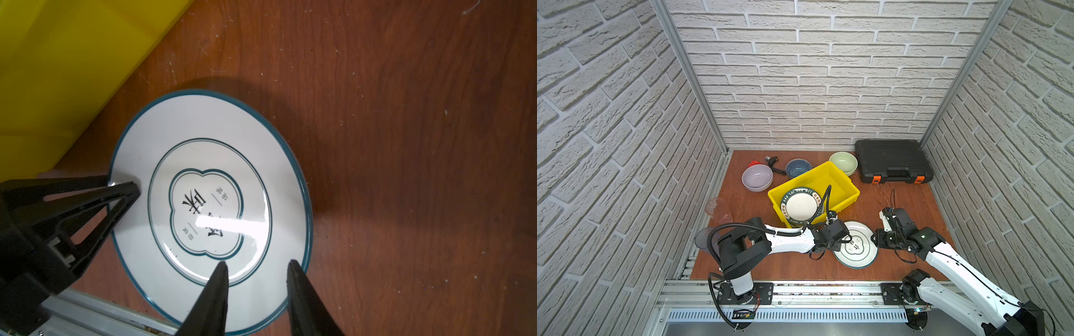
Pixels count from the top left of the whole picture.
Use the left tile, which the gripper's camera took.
how far to strafe and how far to raise or lower to aim at the teal-rimmed white printed plate seen at <203, 162>
[cm] Round it. Answer: Left: 5cm; up: 1cm.
So is the yellow plastic bin seen at <58, 73> left of the fingers, or right of them? Answer: Left.
Tell me how much farther the gripper must advance to line up with the yellow plastic bin seen at <58, 73>. [cm] Round it. Answer: Approximately 11cm.
How far must you still advance to be level with the teal-rimmed white printed plate seen at <203, 162> in cm? Round it. Answer: Approximately 9cm.
Robot, how far up or down in your own frame do you need to shift to line up with the yellow plastic bin seen at <58, 73> in cm? Round it. Answer: Up: 8cm.
